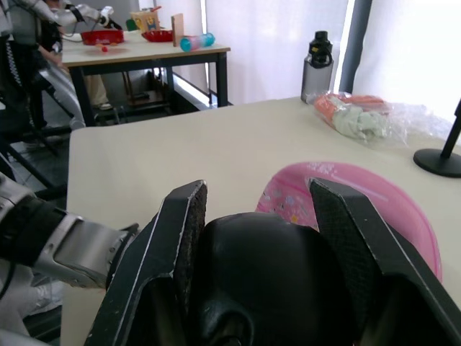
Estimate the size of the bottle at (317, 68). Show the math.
Physical span ~ 18.5 cm
Edge pixels: (315, 94), (321, 31)
Span in the image = sqrt((321 - 315)**2 + (94 - 31)**2) = 63 px
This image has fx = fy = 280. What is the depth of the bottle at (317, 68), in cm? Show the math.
Distance from the camera = focal length * physical span / span in the image = 280 * 18.5 / 63 = 82.2 cm
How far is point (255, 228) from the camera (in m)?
0.078
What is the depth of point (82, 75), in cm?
132.7
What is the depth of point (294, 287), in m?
0.064
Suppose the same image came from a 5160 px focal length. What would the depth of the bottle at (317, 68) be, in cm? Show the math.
Distance from the camera = focal length * physical span / span in the image = 5160 * 18.5 / 63 = 1515.2 cm
